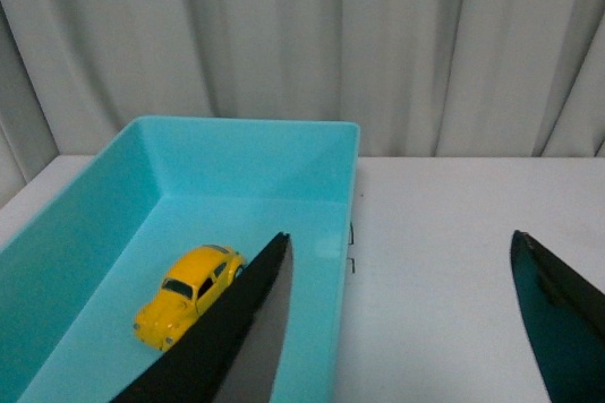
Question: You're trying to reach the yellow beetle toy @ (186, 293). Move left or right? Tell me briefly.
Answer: Left, no doubt.

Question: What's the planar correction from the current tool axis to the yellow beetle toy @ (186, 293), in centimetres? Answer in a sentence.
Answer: Shift 14.1 cm left and 21.3 cm down.

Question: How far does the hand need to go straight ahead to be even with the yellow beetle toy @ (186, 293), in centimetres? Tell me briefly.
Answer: Roughly 17.1 cm ahead of the tips.

